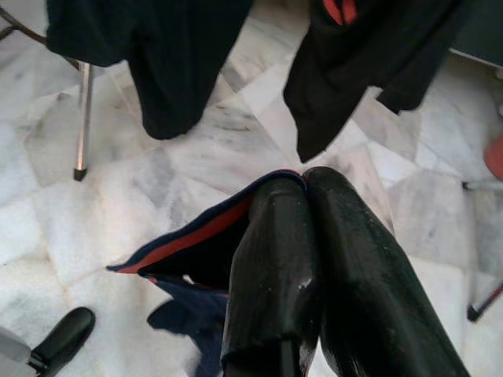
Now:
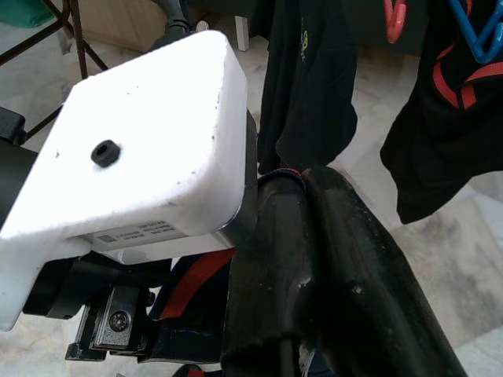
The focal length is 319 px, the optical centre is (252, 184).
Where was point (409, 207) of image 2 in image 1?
[305, 144]
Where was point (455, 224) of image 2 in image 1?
[350, 167]
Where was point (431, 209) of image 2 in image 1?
[324, 144]
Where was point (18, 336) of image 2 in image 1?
out of view
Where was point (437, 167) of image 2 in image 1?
[326, 95]
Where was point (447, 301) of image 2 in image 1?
hidden
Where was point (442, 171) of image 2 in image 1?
[330, 98]
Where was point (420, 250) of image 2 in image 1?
hidden
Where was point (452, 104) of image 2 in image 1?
[336, 21]
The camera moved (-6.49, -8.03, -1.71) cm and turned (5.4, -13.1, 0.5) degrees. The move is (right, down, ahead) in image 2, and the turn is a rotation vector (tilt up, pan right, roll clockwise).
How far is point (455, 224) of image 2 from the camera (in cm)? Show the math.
Match in image 1: (350, 167)
Lens distortion: small
Without the rotation = (350, 167) rotated by (-5.4, 13.1, -0.5) degrees = (437, 196)
Parallax in y = 196 − 224 = -28 px
Pixels from centre = 196 − 184 = 12 px
Depth = (focal length × move down − pixels from centre × move ahead) ÷ parallax = (319 × (-8.03) − 12 × (-1.71)) ÷ (-28) = (-2561.57 − (-20.52)) ÷ (-28) = -2541.05 ÷ (-28) = 90.8 cm
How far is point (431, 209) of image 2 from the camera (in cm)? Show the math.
Match in image 1: (324, 144)
Lens distortion: small
Without the rotation = (324, 144) rotated by (-5.4, 13.1, -0.5) degrees = (405, 171)
Parallax in y = 171 − 209 = -38 px
Pixels from centre = 171 − 184 = -13 px
Depth = (focal length × move down − pixels from centre × move ahead) ÷ parallax = (319 × (-8.03) − (-13) × (-1.71)) ÷ (-38) = (-2561.57 − 22.23) ÷ (-38) = -2583.8 ÷ (-38) = 68.0 cm
